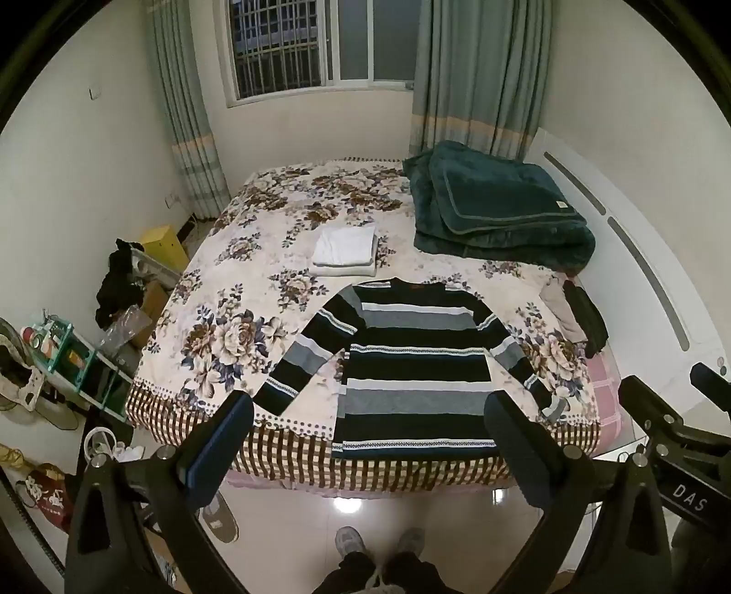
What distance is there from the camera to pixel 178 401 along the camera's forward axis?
73.1 cm

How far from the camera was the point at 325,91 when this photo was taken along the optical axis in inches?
59.39

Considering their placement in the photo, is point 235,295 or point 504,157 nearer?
point 235,295

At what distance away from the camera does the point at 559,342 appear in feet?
2.970

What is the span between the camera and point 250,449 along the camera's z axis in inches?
26.43

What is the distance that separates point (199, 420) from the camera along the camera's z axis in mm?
706

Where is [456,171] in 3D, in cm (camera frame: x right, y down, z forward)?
(36.6, -59.0, 109.1)

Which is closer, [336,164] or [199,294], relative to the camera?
[199,294]

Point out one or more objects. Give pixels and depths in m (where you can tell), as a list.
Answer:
- dark green folded blanket (497,210): 1.017 m
- shelf (82,360)
- floral bed (238,283): 1.045 m
- white headboard (640,255)

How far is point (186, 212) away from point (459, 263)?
2315 mm

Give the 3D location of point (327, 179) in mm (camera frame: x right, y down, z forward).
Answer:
(-273, -767, 1566)

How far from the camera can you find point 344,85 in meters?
1.575

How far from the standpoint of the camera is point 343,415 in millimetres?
750

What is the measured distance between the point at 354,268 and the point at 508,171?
1150 millimetres

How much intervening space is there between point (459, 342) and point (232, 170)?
2.195 meters

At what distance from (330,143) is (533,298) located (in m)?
1.734

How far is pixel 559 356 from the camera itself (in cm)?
87.2

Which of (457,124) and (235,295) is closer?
(235,295)
